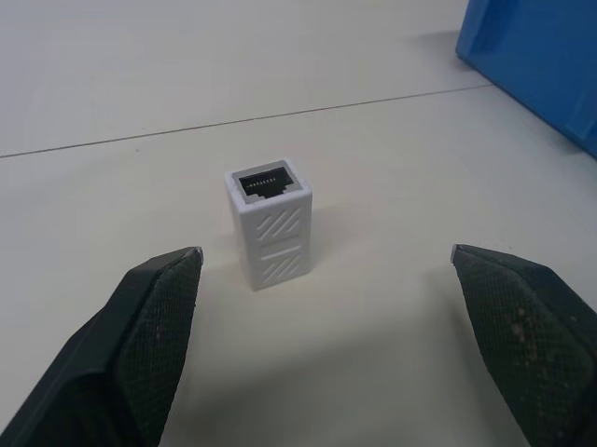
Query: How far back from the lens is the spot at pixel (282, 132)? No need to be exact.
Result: It's roughly 177 mm from the lens.
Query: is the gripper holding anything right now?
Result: no, the fingers are open and not holding anything.
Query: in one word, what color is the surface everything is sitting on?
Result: white
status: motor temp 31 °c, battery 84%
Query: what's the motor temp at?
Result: 31 °c
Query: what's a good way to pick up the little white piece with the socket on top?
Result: grip it gently by its sides
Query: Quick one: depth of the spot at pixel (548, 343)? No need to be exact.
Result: Depth: 62 mm.
